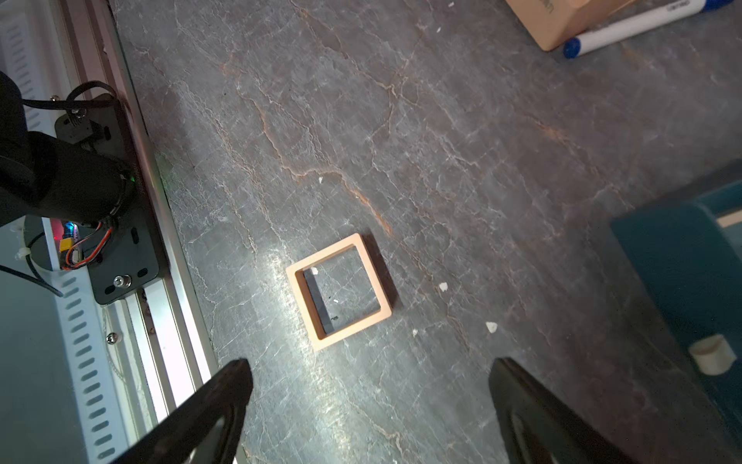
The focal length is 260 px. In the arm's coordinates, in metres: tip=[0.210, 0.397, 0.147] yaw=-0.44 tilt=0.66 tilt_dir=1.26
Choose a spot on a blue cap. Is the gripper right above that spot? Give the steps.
Blue cap: at (573, 45)
Where the gripper would land: (383, 321)
Offset right in the image ~ 0.173 m
Offset up in the image ~ 0.225 m
Image right, in the arm's axes = (cos(yaw), sin(yaw)) = (cos(-0.44), sin(-0.44)) = (0.905, -0.426)
Image up, in the arm's axes = (-sin(yaw), cos(yaw)) = (0.426, 0.905)
Move = offset right * image right + offset up * image up = 0.173 * (0.905, -0.426) + 0.225 * (0.426, 0.905) = (0.252, 0.130) m
Target = tip + move = (0.210, 0.397) + (0.252, 0.130) = (0.462, 0.527) m
Length of the move = sqrt(0.252**2 + 0.130**2) = 0.284 m
Lined up (within 0.02 m)? 0.284 >= 0.02, so no
